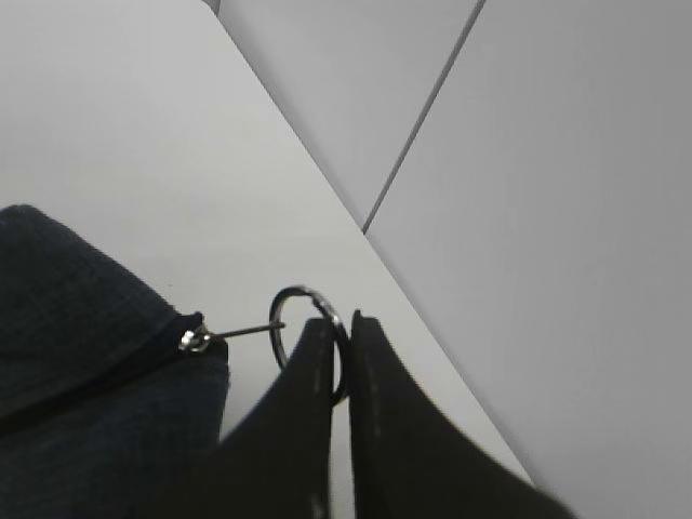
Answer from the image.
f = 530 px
<question>What depth does the camera see the surface at (468, 277) at? Reply in plain English.</question>
<answer>In camera coordinates, the surface at (468, 277) has a depth of 14.0 inches.</answer>
<question>Is the surface at (456, 28) further away from the camera than the surface at (18, 119)? Write 1 for yes and 0 for no.</question>
<answer>0</answer>
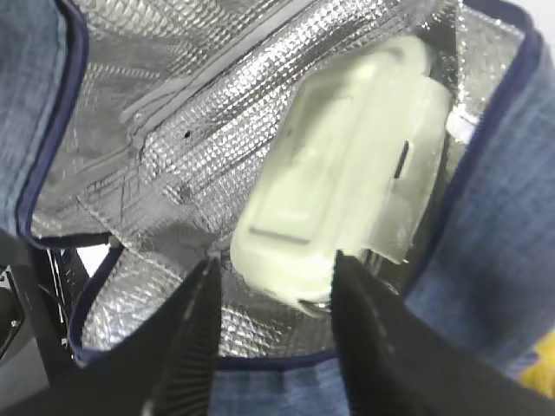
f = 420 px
<question>What depth does the camera see the surface at (399, 325) at? Reply in plain English.</question>
<answer>In camera coordinates, the surface at (399, 325) has a depth of 3.2 inches.</answer>
<question>Is the surface at (9, 284) further away from the camera than the surface at (167, 380)? Write 1 for yes and 0 for no.</question>
<answer>1</answer>
